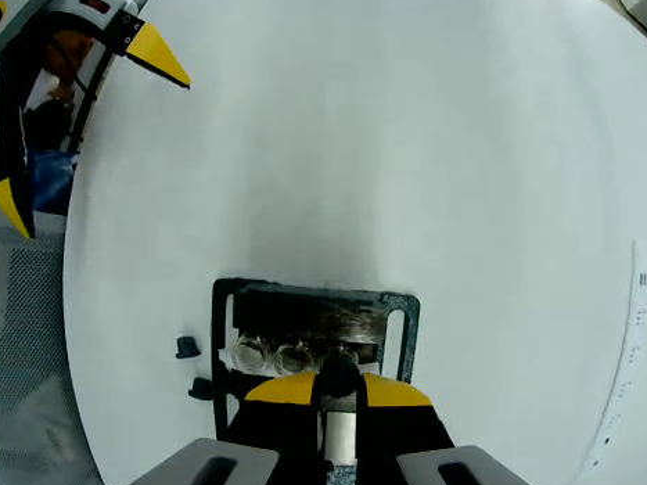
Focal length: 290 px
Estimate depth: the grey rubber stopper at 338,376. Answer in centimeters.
12.0 cm
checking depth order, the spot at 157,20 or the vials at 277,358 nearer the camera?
the vials at 277,358
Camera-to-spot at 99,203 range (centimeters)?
20.4 cm
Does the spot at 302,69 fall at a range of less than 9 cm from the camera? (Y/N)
N
